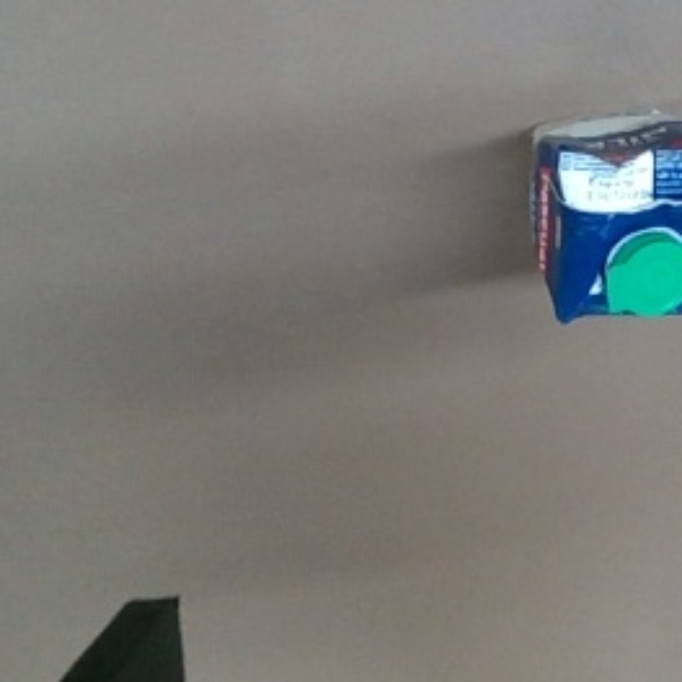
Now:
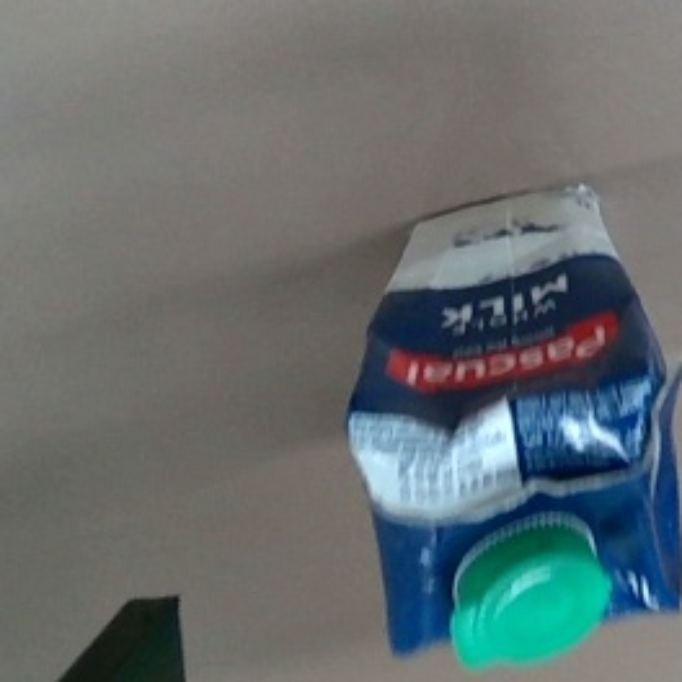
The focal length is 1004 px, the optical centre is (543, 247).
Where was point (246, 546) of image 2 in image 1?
[376, 367]
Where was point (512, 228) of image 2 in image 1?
[614, 121]
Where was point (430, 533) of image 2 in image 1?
[603, 217]
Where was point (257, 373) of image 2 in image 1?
[405, 230]
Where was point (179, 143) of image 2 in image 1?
[375, 54]
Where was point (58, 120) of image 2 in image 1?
[292, 29]
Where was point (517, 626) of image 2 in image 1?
[643, 286]
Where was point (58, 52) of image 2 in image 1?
out of view
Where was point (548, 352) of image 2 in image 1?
[666, 143]
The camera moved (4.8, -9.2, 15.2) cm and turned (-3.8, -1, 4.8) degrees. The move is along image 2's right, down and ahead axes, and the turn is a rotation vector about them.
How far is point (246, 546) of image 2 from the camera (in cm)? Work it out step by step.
Same point in image 1: (376, 367)
Lens distortion: small
Corrected for the turn = (376, 367) rotated by (3.8, 1, -4.8) degrees = (403, 312)
Disparity in y = 312 - 546 = -234 px
Pixels from centre = 312 - 247 = 65 px
Depth = (focal length × move down - pixels from centre × move ahead) / disparity = (1004 × (-9.2) - 65 × 15.2) / (-234) = (-9236.8 - 988) / (-234) = -10224.8 / (-234) = 43.7 cm
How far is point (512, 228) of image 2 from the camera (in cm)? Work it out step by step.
Same point in image 1: (614, 121)
Lens distortion: small
Corrected for the turn = (614, 121) rotated by (3.8, 1, -4.8) degrees = (619, 46)
Disparity in y = 46 - 228 = -182 px
Pixels from centre = 46 - 247 = -201 px
Depth = (focal length × move down - pixels from centre × move ahead) / disparity = (1004 × (-9.2) - (-201) × 15.2) / (-182) = (-9236.8 - (-3055.2)) / (-182) = -6181.6 / (-182) = 34.0 cm
